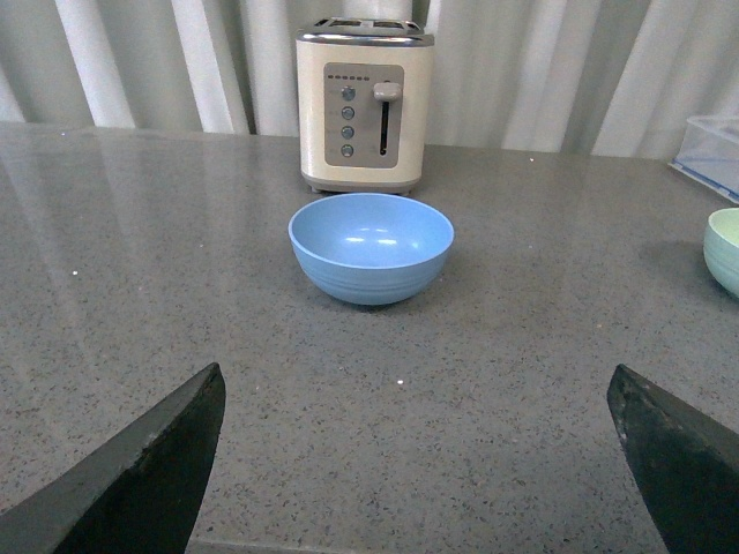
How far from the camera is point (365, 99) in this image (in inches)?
20.22

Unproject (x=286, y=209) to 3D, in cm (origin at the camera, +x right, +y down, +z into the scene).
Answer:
(-9.7, -8.8, 54.3)

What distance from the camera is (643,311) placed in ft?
1.297

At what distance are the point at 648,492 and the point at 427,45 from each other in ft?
1.655

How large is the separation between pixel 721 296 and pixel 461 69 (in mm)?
491

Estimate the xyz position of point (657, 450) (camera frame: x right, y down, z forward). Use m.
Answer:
(0.054, 0.031, 0.085)

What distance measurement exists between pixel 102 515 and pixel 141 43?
0.862 metres

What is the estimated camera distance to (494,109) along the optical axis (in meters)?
0.764

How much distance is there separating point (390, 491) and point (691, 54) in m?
0.809

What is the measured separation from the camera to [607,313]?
0.390m

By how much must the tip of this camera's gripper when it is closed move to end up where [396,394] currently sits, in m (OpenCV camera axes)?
(0.009, 0.051, 0.201)

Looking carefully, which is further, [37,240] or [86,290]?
[37,240]

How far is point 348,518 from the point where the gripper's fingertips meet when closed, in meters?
0.161

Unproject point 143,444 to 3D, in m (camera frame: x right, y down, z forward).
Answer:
(-0.036, 0.026, 0.072)

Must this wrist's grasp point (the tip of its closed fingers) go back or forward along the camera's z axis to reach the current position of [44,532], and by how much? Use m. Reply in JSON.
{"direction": "back", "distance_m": 0.045}

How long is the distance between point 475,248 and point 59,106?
78.0 centimetres

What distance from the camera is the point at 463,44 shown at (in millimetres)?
696

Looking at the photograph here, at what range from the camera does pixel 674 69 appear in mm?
718

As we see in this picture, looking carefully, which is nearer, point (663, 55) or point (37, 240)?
point (37, 240)

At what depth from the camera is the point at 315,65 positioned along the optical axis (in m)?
0.498

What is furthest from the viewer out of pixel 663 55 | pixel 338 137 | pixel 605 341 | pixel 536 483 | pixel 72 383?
pixel 663 55

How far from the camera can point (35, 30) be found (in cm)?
73.5

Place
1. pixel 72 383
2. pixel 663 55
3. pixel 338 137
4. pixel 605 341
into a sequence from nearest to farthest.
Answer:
pixel 72 383 → pixel 605 341 → pixel 338 137 → pixel 663 55

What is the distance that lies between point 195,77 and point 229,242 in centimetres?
43.4

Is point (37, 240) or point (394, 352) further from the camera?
point (37, 240)

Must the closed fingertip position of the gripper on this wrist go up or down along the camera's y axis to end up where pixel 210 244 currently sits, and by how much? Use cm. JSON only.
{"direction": "up", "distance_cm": 6.2}

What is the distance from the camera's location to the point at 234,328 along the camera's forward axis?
353 millimetres
